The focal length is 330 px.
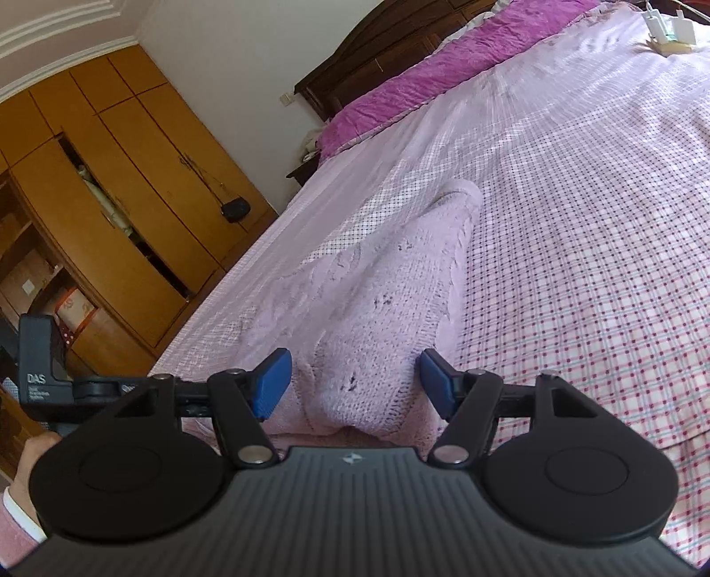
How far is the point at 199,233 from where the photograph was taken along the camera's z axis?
7.340ft

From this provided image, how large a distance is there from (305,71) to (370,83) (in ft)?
1.672

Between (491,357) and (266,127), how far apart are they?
261.9cm

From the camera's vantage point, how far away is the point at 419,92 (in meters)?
1.297

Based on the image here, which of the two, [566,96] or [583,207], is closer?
[583,207]

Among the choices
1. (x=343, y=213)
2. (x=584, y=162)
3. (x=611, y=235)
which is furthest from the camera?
(x=343, y=213)

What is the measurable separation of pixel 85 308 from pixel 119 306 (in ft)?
0.876

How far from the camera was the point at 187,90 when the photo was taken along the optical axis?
2.265 m

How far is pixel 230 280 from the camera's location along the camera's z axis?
850 mm

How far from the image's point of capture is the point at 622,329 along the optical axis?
0.441 ft

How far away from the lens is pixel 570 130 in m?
0.329

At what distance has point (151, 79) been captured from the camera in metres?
2.070

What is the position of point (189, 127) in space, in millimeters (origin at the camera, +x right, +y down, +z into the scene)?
(-1401, -1264, 2337)

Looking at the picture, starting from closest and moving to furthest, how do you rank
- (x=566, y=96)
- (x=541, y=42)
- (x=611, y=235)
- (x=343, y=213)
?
1. (x=611, y=235)
2. (x=566, y=96)
3. (x=343, y=213)
4. (x=541, y=42)

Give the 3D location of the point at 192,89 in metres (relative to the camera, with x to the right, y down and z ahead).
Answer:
(-1.386, -1.596, 2.249)

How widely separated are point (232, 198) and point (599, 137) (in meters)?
2.655

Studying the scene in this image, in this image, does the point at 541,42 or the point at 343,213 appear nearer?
the point at 343,213

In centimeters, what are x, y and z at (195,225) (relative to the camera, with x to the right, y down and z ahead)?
(-117.8, -38.0, 222.3)

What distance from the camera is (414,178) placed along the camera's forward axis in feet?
1.753

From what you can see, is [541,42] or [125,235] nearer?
[541,42]

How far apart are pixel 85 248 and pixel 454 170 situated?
6.899 ft

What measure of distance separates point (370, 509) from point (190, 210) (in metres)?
2.546

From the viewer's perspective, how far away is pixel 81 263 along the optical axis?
4.934 feet
